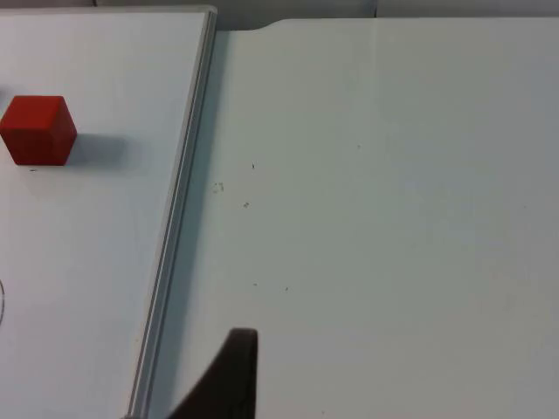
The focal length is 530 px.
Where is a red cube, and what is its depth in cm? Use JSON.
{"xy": [37, 128], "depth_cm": 50.1}
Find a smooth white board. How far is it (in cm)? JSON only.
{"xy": [82, 223], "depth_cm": 49.3}
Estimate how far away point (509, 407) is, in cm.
38.0
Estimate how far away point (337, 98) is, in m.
0.616
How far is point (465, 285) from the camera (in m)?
0.446
